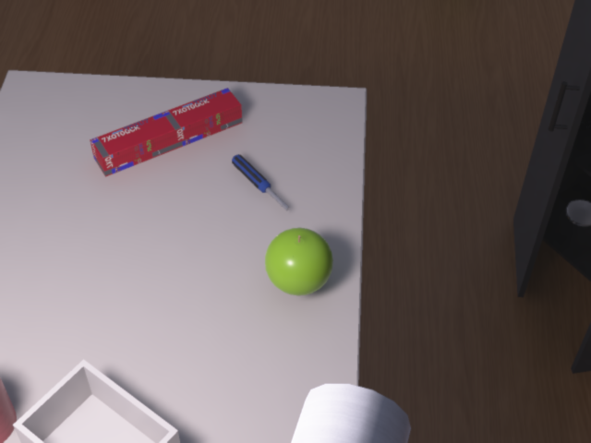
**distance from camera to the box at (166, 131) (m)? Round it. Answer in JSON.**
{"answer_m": 1.3}

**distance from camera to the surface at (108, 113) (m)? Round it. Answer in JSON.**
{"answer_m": 1.4}

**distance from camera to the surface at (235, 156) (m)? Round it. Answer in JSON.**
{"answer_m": 1.3}

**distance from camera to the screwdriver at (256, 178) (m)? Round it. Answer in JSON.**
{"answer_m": 1.3}

